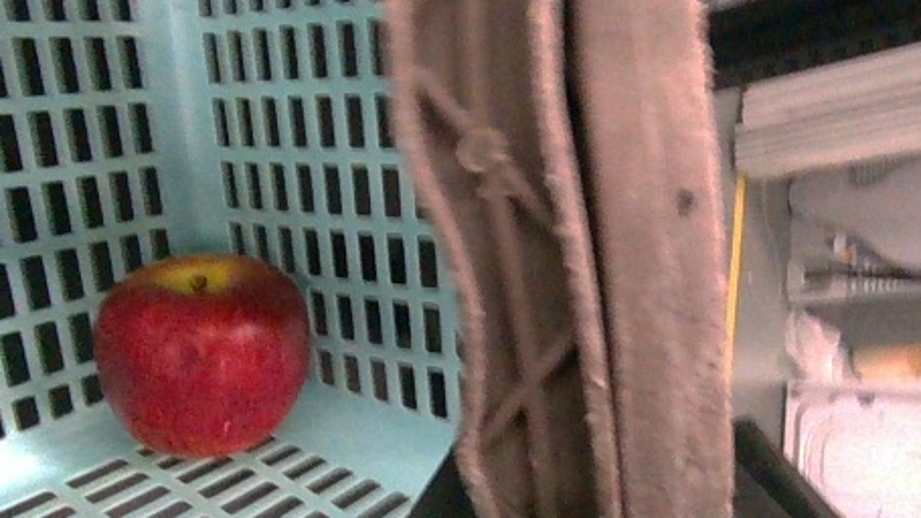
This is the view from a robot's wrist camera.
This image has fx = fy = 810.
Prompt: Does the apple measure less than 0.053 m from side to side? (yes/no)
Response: No.

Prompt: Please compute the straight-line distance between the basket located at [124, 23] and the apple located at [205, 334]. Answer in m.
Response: 0.130 m.

